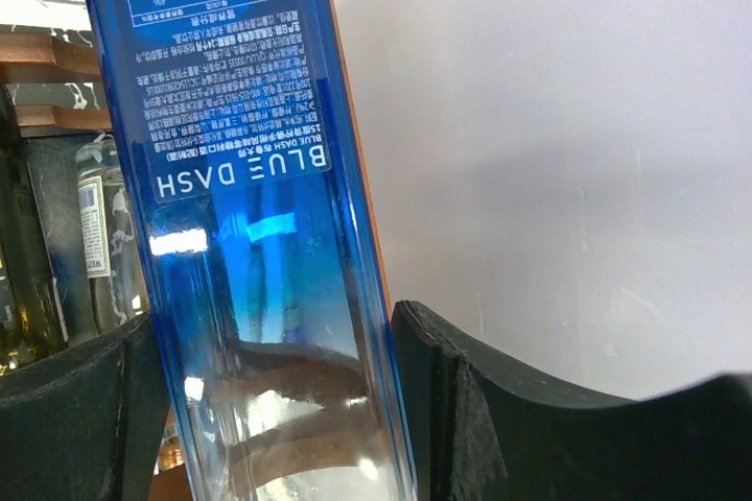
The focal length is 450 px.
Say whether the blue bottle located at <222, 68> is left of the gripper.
Yes.
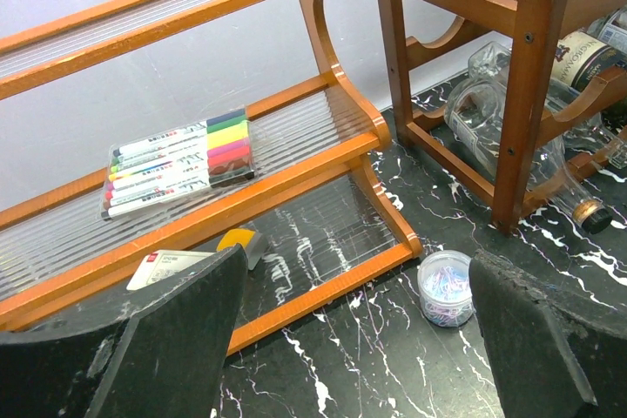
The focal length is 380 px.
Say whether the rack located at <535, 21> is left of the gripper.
No.
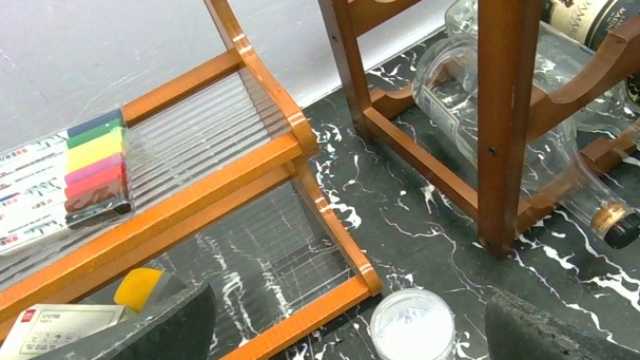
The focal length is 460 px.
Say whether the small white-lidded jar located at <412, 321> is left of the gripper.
No.
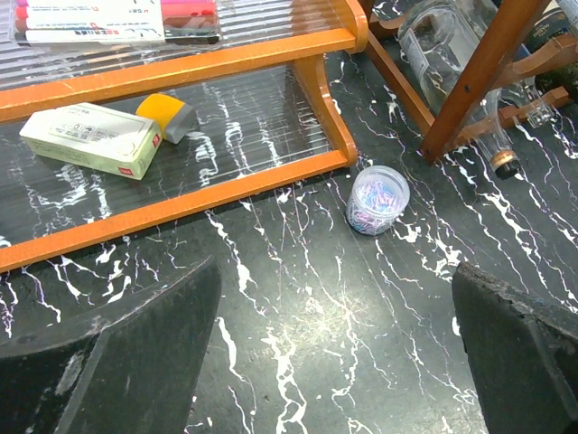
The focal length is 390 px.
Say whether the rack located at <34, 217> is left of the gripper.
Yes.
